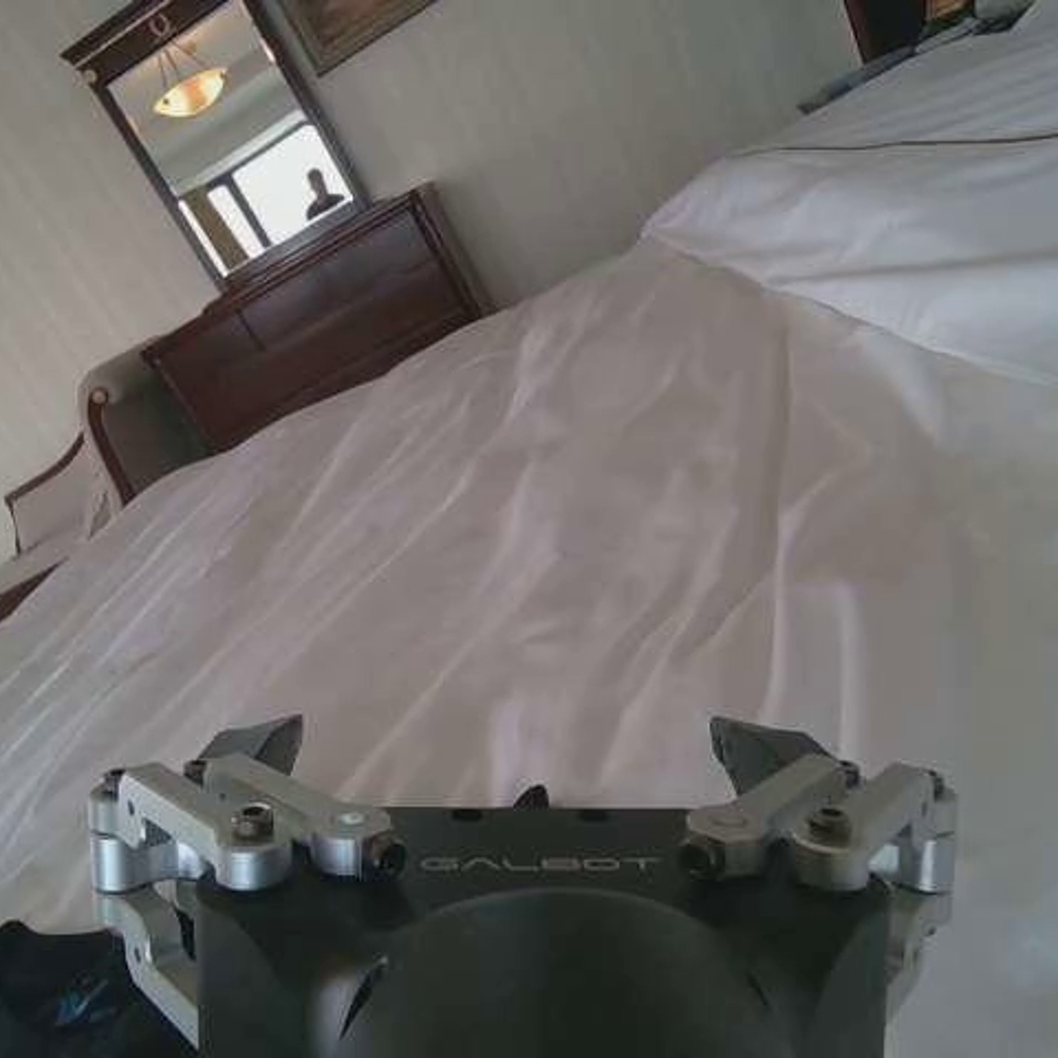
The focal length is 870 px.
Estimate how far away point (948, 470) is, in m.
0.44
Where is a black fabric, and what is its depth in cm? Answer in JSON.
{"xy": [25, 992], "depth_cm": 43.7}
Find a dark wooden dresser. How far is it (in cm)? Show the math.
Pixel: (378, 287)
Opposite edges: (181, 403), (454, 244)
Span in the image = √((454 − 181)² + (403 − 244)²) = 316 px
Actual span ≈ 115.1 cm
Distance from the camera = focal length × actual span ÷ span in the image = 870 × 115.1 ÷ 316 = 316.9 cm
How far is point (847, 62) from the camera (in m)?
3.01
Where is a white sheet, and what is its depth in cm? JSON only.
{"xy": [677, 494], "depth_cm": 55.1}
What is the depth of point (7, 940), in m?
0.48
